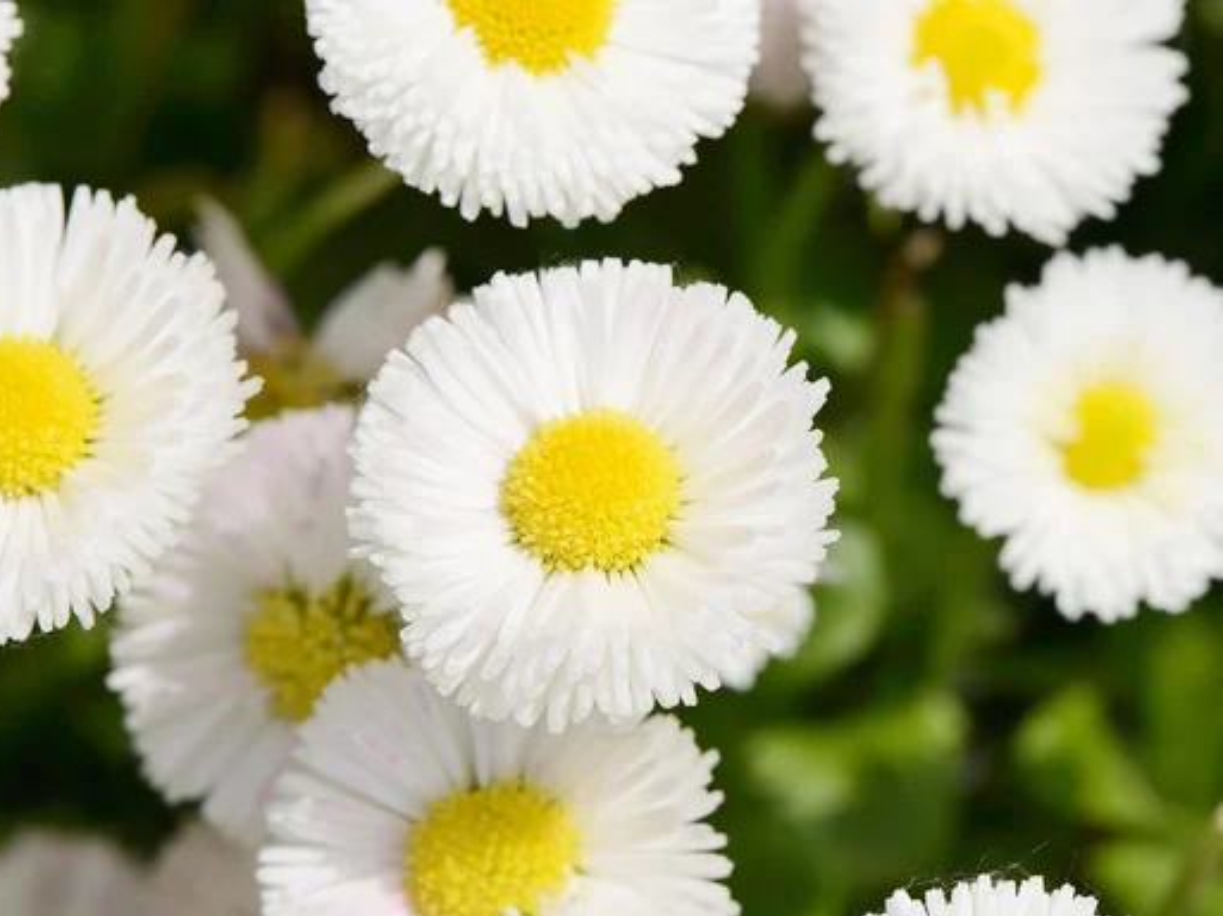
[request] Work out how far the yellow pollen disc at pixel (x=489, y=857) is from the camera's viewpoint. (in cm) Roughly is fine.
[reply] 16
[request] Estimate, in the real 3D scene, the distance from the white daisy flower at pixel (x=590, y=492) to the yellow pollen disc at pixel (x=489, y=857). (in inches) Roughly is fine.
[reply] 1
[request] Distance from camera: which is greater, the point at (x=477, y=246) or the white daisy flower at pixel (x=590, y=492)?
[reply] point at (x=477, y=246)
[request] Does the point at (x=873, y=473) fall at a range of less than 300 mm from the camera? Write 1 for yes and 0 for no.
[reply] 1
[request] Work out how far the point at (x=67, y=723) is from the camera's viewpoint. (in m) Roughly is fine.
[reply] 0.21
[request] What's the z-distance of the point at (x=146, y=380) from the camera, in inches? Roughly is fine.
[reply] 7
